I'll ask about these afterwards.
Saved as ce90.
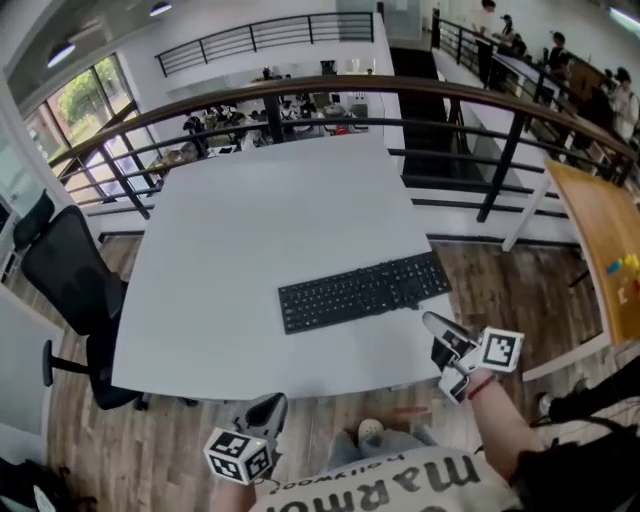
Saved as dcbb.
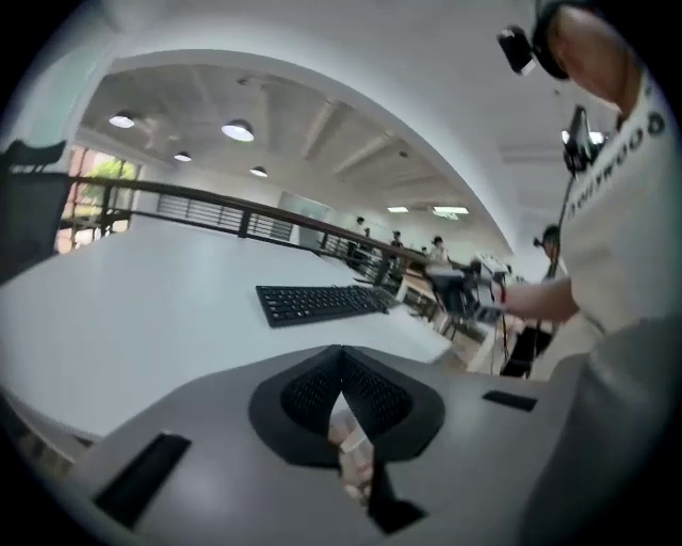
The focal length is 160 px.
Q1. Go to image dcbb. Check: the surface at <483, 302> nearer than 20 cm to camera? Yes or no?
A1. no

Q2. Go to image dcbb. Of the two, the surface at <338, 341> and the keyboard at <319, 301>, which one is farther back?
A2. keyboard at <319, 301>

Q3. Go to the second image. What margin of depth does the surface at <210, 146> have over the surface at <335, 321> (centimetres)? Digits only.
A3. 327.8

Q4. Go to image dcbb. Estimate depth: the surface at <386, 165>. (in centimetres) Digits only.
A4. 410.7

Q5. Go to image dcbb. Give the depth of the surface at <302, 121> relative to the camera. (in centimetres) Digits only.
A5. 310.9

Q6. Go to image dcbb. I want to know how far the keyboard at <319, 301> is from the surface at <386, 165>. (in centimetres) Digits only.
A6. 502.3

